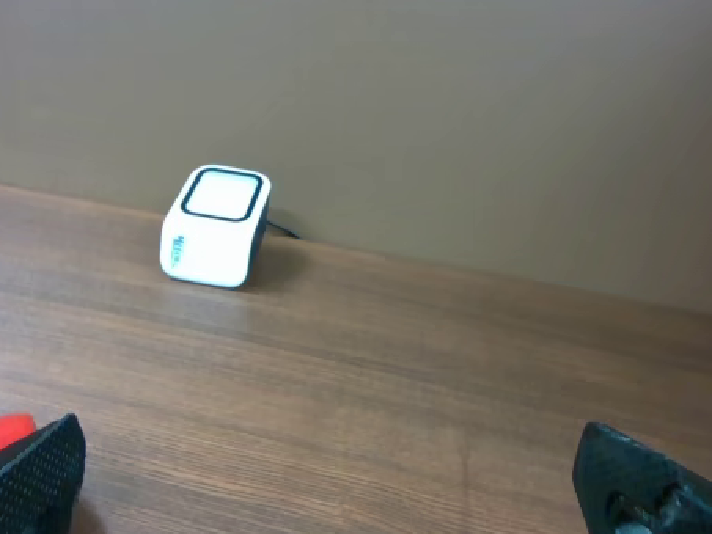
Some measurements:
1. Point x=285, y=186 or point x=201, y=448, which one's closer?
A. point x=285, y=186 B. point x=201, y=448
B. point x=201, y=448
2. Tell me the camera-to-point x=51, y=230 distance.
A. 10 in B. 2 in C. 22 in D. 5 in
C. 22 in
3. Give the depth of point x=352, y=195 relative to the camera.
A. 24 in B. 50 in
A. 24 in
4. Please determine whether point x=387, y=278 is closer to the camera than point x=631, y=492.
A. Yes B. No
B. No
